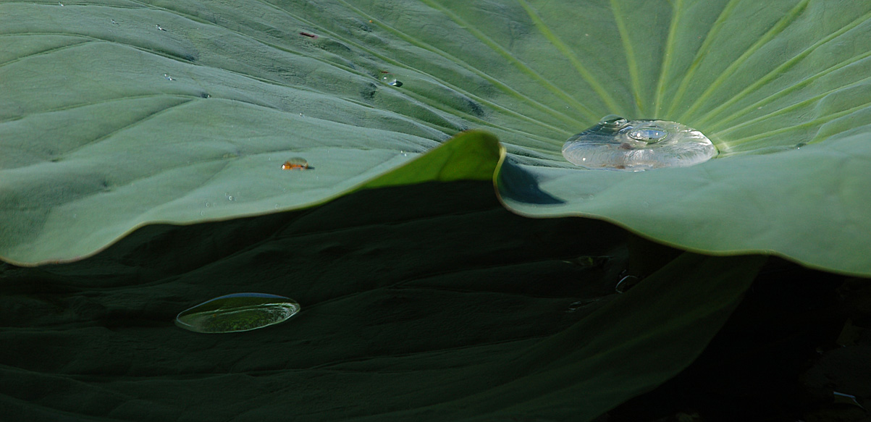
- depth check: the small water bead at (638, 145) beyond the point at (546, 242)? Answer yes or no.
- yes
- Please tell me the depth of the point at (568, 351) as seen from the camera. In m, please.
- The point at (568, 351) lies at roughly 0.212 m from the camera.
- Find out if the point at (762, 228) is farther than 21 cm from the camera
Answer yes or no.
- no
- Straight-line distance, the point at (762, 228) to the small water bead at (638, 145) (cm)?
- The real-world distance between the point at (762, 228) and the small water bead at (638, 145) is approximately 12.0 cm.
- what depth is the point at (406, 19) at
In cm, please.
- In camera coordinates, the point at (406, 19) has a depth of 34.6 cm.
